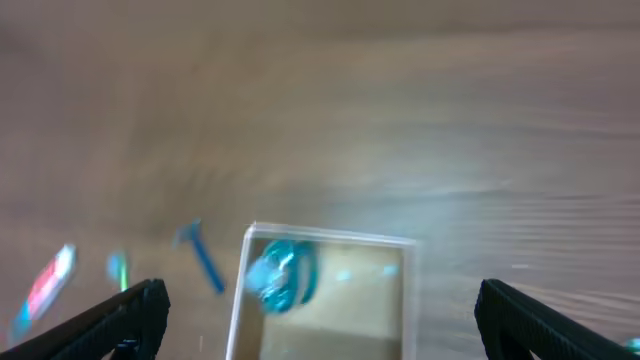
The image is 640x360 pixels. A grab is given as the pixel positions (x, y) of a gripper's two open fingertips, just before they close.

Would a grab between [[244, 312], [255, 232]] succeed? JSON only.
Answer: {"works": false, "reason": "slips"}

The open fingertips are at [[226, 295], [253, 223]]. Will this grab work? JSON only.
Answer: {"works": false, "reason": "slips"}

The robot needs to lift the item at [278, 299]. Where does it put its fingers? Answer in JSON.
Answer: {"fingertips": [[244, 277], [309, 246]]}

